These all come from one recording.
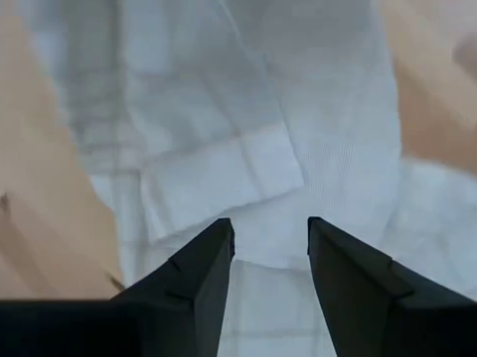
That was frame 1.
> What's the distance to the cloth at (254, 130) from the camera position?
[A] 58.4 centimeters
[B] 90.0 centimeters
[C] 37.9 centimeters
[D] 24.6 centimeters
[D] 24.6 centimeters
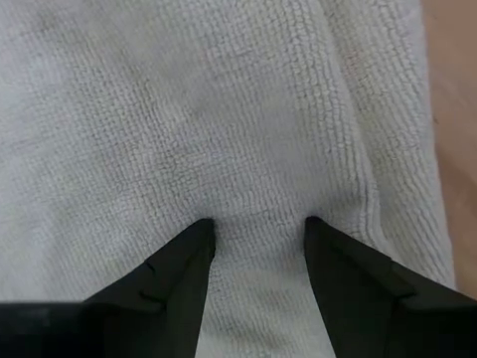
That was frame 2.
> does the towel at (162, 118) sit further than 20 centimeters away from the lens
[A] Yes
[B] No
[B] No
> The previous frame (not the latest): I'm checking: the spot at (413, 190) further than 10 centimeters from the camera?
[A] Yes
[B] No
[A] Yes
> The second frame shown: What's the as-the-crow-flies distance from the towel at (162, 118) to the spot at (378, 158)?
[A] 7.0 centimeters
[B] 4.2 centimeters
[A] 7.0 centimeters
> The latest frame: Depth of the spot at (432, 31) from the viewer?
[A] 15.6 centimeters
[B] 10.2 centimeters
[B] 10.2 centimeters
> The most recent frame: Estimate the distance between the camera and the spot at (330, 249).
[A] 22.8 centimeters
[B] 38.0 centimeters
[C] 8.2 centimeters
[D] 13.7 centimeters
[C] 8.2 centimeters
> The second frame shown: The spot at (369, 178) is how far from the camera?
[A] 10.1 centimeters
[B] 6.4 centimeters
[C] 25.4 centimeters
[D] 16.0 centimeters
[A] 10.1 centimeters
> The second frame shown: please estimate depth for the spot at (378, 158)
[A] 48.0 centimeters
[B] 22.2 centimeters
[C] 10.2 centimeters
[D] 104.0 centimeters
[C] 10.2 centimeters
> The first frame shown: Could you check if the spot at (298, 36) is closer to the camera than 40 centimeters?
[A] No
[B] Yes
[B] Yes
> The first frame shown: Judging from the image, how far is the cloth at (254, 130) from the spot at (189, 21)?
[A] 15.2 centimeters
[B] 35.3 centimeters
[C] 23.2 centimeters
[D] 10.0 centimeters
[D] 10.0 centimeters
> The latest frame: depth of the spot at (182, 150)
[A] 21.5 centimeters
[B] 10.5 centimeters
[B] 10.5 centimeters
